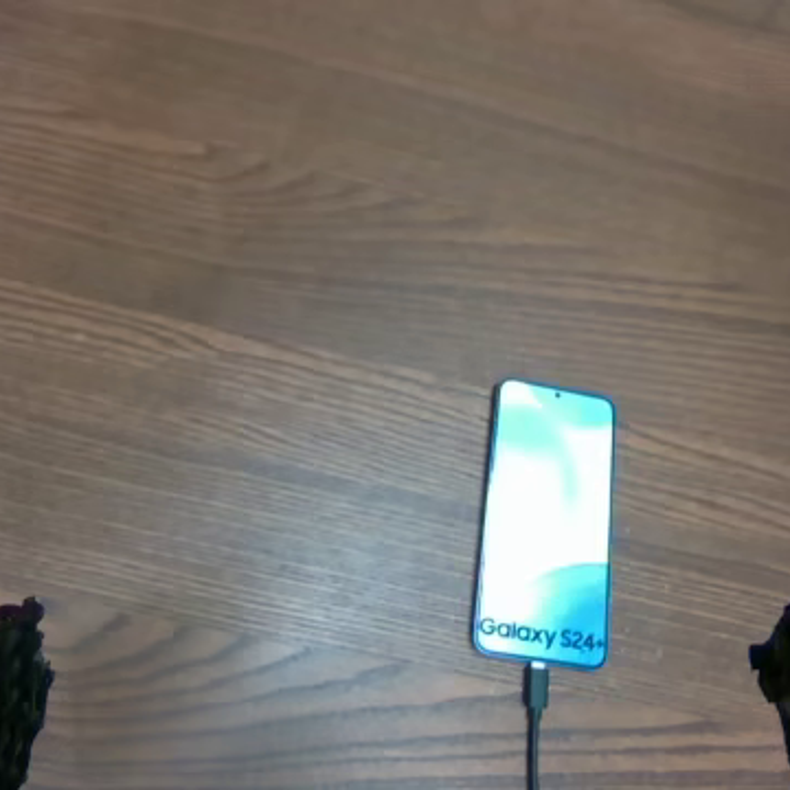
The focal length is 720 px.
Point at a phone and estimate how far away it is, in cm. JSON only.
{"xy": [547, 512], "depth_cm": 40.7}
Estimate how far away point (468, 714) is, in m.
0.37
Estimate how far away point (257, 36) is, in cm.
48.6
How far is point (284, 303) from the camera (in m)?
0.42
